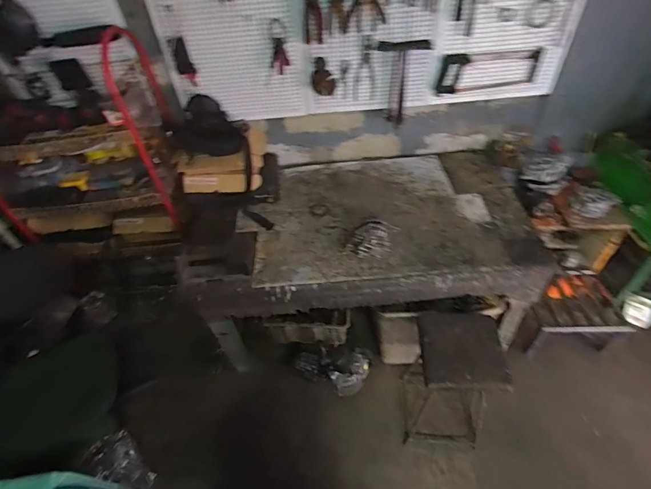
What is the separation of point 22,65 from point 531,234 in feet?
6.59

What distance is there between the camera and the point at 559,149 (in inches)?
70.18

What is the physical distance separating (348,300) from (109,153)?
118.2 cm

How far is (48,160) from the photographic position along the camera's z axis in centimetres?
156.3

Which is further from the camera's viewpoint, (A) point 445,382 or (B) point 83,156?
(B) point 83,156

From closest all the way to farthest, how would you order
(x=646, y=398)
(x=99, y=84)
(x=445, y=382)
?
(x=445, y=382)
(x=99, y=84)
(x=646, y=398)

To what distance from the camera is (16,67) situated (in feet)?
4.52

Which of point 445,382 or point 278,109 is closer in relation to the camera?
point 445,382

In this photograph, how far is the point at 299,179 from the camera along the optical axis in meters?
1.79

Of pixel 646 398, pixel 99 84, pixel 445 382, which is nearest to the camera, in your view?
pixel 445 382

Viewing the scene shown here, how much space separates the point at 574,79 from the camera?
1.59 m

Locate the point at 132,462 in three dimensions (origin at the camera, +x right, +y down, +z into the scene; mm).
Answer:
(-742, 836, 1437)

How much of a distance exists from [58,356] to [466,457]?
167.6cm

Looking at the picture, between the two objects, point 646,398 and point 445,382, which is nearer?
point 445,382

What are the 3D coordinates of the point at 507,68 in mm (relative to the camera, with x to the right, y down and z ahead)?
(736, -708, 1510)

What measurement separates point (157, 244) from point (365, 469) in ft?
4.50

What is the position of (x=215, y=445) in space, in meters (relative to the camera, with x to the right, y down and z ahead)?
(-0.462, 0.841, 1.565)

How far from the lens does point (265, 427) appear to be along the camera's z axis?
1614mm

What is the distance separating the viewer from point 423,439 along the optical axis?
4.687 ft

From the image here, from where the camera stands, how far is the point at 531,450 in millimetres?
1307

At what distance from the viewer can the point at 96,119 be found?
1.75m

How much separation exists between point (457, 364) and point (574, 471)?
0.64 m

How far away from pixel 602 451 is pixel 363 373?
872 mm
